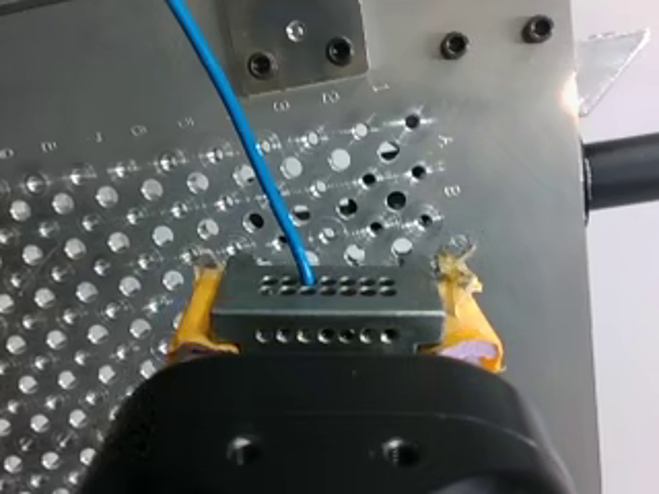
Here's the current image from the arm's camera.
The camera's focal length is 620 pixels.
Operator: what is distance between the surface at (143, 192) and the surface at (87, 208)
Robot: 28 mm
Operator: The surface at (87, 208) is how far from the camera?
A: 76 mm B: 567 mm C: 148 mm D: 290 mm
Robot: D
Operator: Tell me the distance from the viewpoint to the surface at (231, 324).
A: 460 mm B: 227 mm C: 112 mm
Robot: C
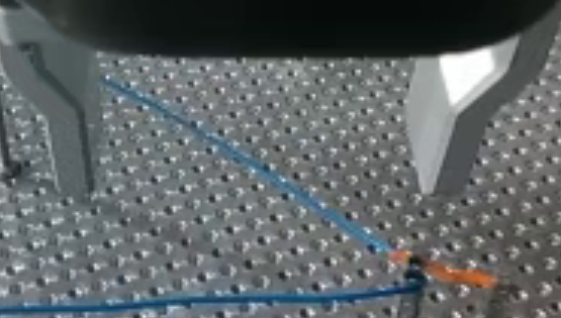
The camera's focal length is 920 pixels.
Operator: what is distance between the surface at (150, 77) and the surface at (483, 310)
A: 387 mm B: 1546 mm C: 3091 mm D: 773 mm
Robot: A
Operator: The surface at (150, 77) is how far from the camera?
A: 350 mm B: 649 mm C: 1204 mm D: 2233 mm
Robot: B
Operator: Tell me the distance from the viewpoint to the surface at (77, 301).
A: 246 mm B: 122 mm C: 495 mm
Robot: C
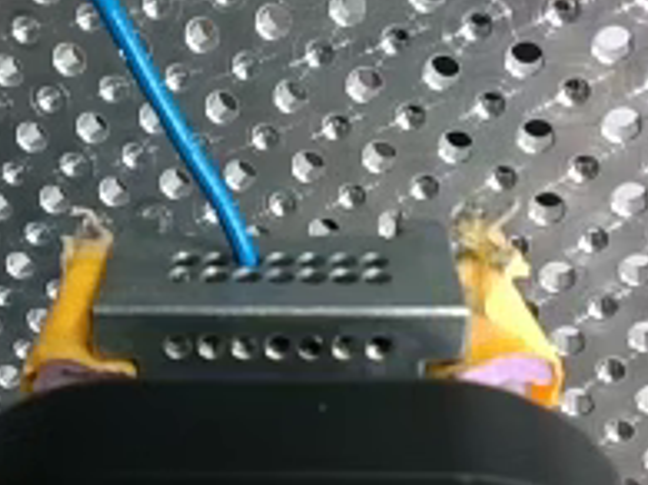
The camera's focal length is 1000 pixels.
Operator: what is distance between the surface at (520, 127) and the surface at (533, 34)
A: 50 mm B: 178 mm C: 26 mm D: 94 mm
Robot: C
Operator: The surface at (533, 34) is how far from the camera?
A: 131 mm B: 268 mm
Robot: B
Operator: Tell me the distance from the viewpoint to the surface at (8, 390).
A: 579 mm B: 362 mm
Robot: B
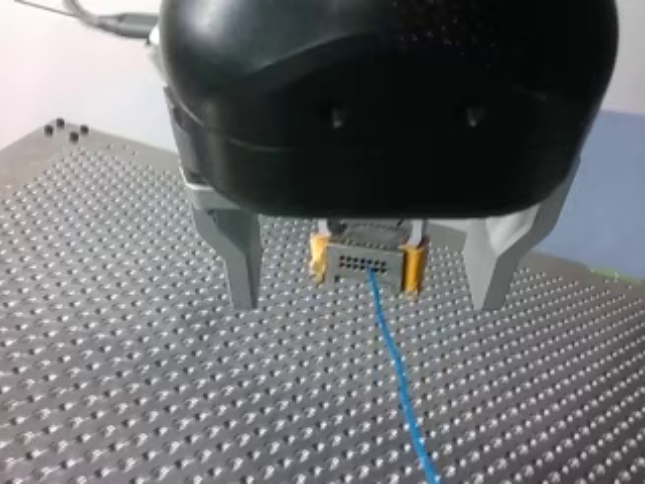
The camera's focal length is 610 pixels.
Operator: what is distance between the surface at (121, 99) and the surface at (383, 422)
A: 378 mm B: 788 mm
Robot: B
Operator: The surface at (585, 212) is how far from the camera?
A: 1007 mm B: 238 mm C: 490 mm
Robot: A
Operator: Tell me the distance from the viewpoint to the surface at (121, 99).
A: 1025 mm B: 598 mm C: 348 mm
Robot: A
